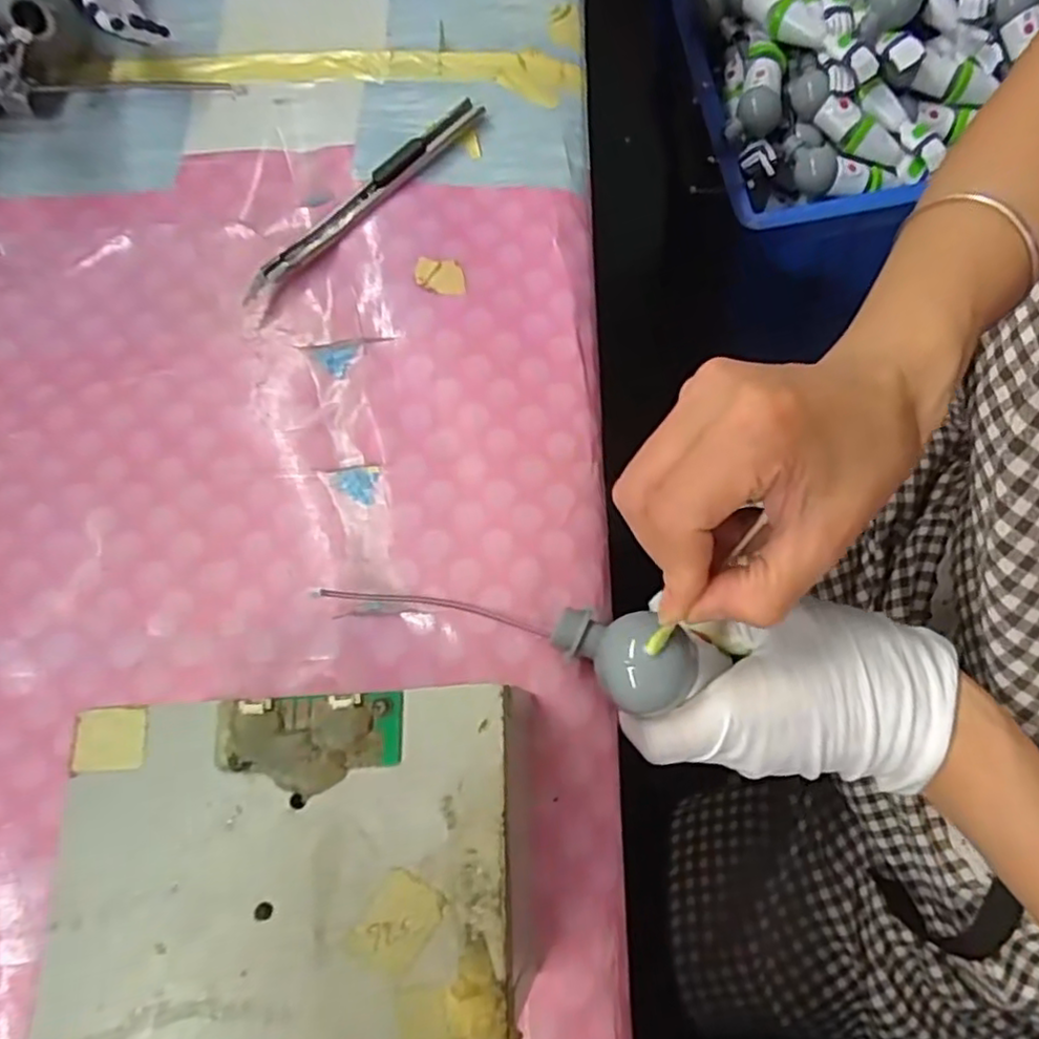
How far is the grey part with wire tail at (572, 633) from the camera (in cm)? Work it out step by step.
Edge pixels: (322, 588), (658, 716)
Physical size across the view ≈ 13.4 cm
Size in the image = sqrt((658 - 322)^2 + (716 - 588)^2) = 360 px
Focal length ≈ 700 px
Distance from the camera = focal length * physical size / size in the image = 700 * 13.4 / 360 = 26.1 cm
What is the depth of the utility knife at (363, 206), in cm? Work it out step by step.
Edge pixels: (243, 304), (475, 105)
Physical size across the view ≈ 13.5 cm
Size in the image = sqrt((475 - 243)^2 + (304 - 105)^2) = 306 px
Distance from the camera = focal length * physical size / size in the image = 700 * 13.5 / 306 = 30.9 cm
